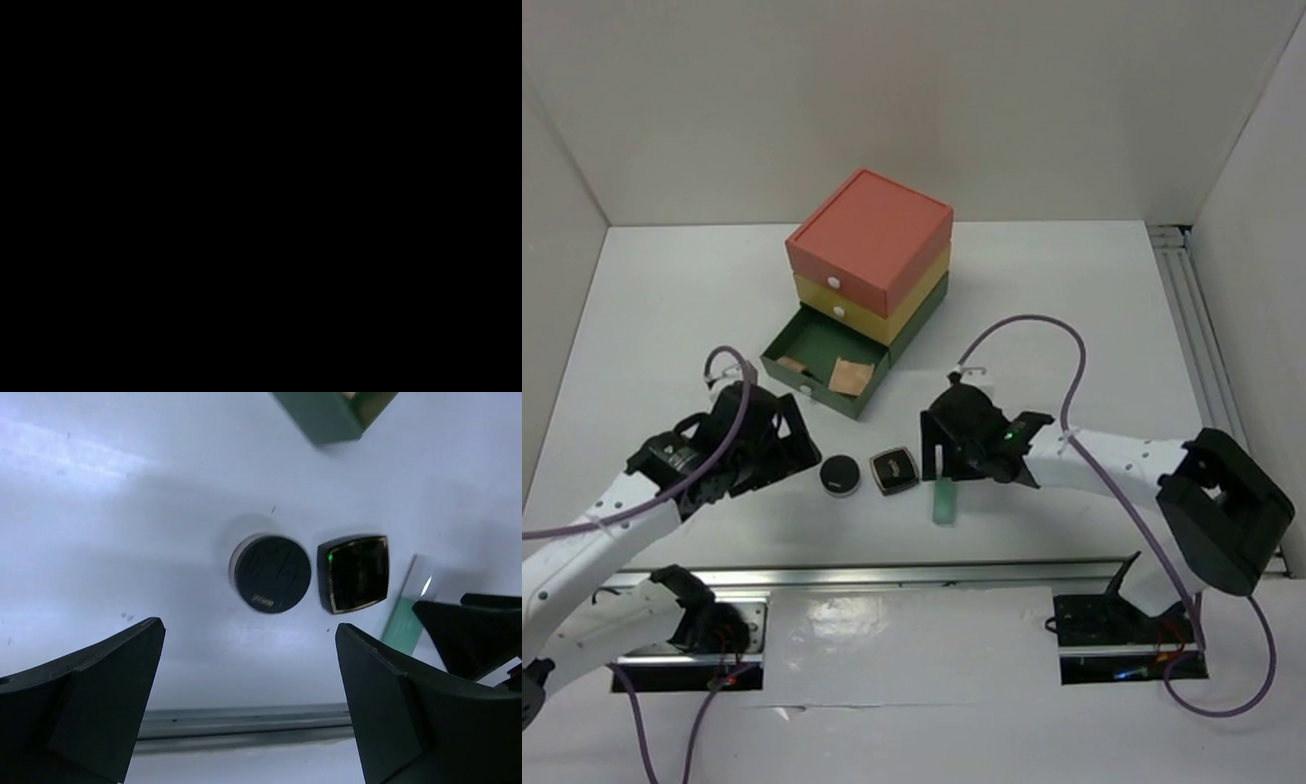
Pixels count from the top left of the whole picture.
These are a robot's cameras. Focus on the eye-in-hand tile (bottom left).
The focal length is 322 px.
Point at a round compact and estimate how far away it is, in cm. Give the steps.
Position in the image: (271, 572)
Edges: (245, 601), (300, 546)
Apparent span = √((300 - 245)² + (601 - 546)²) = 78 px
True span ≈ 5.9 cm
Distance = focal length · true span / apparent span = 322 · 5.9 / 78 = 24.4 cm
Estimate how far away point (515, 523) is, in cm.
35.9
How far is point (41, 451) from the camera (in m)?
0.196
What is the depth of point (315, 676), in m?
0.320
